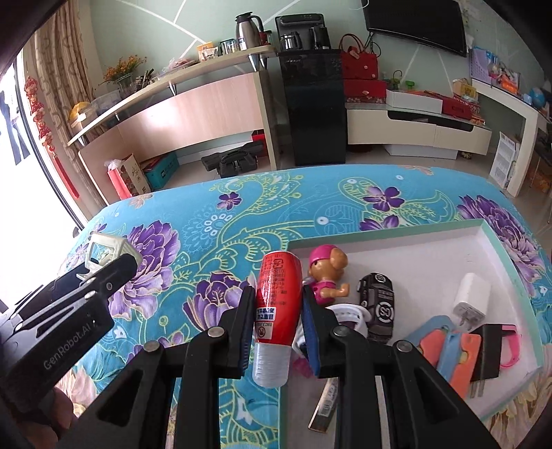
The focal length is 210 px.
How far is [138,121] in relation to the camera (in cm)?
114.0

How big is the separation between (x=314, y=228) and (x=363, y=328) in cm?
15.5

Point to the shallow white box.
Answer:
(508,264)

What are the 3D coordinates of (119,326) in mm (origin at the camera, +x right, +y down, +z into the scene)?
(-208, 120, 208)

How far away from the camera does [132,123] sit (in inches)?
45.18

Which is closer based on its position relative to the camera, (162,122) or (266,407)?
(266,407)

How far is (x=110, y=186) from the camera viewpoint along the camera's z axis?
1133mm

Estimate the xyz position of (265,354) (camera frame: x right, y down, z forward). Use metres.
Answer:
(-0.005, 0.060, 0.097)

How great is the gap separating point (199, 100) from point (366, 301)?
56.25 inches

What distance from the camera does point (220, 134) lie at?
4.194ft

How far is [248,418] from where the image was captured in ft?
0.43

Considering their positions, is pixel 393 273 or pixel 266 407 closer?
pixel 266 407

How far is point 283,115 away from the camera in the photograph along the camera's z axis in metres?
1.27

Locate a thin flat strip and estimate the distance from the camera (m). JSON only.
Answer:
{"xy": [326, 404], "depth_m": 0.117}

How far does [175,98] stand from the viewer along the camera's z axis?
106.0 cm

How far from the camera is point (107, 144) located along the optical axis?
1063 millimetres

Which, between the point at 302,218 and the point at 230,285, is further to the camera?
the point at 302,218

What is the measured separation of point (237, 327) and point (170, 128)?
1.57 meters

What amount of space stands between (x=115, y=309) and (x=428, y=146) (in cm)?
171.5
